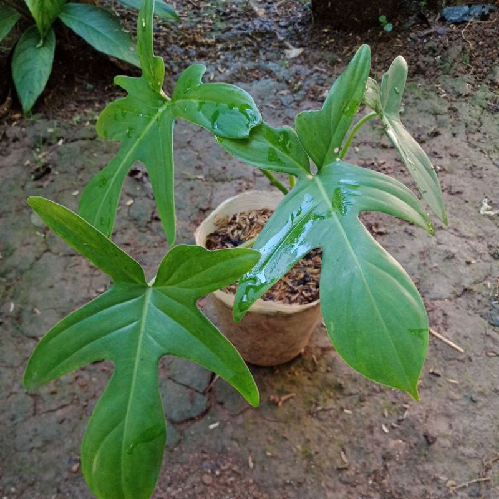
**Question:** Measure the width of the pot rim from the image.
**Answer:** Roughly 15.2 cm.

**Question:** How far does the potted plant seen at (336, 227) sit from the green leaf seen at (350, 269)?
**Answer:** Roughly 5.1 cm.

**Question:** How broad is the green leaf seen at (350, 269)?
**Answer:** Roughly 22.6 cm.

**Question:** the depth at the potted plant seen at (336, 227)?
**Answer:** Roughly 69.4 cm.

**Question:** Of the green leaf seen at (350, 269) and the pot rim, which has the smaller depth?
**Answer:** The green leaf.

